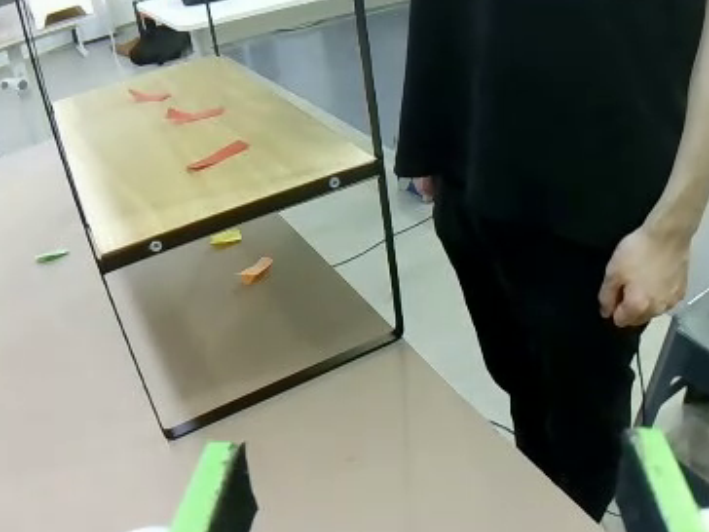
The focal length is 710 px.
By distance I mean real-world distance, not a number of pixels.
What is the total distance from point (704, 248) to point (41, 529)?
1.976 m

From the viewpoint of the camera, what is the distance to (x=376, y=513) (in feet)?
1.416

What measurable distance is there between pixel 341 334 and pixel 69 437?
0.797ft

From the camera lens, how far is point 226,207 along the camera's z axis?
456 mm

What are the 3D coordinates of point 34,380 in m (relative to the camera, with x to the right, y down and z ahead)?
(-0.290, 0.105, 0.586)

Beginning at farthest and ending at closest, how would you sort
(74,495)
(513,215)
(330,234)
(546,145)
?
1. (330,234)
2. (513,215)
3. (546,145)
4. (74,495)

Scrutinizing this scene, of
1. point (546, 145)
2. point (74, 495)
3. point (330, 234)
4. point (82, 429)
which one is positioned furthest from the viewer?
point (330, 234)

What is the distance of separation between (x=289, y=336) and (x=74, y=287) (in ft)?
0.885

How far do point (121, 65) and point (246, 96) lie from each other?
419.5 centimetres

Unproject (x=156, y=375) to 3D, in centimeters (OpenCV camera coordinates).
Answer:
(-16.8, 9.2, 57.5)

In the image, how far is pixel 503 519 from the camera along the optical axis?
16.23 inches

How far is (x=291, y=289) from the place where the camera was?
660 mm

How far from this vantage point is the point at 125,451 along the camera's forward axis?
0.504 meters

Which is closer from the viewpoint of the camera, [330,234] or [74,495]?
[74,495]

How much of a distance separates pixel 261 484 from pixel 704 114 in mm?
431

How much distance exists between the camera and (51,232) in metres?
0.828

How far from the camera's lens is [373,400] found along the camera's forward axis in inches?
20.39

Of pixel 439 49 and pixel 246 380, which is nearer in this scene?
pixel 246 380

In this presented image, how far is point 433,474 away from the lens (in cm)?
45.2

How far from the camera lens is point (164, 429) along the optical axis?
0.513 m

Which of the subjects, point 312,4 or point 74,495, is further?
point 312,4

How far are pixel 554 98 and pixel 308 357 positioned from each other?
30.2cm

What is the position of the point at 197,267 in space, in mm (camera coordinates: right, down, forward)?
(-162, 3, 713)
